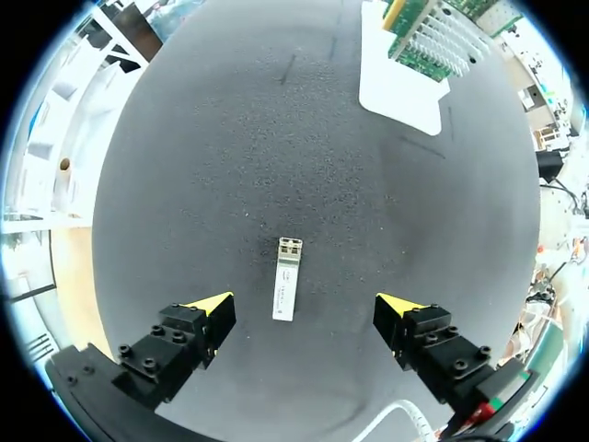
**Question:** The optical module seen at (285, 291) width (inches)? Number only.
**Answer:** 0.6

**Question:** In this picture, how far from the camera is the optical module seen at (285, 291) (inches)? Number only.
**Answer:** 4.9

